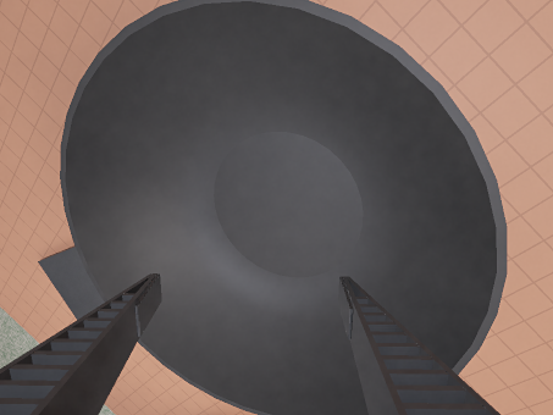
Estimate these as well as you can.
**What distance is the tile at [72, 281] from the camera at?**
27.9 centimetres

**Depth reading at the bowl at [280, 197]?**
19.8 centimetres

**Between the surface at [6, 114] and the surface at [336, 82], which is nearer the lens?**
the surface at [336, 82]

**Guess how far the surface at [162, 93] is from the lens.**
17.4 centimetres

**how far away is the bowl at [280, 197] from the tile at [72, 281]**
17.5 centimetres

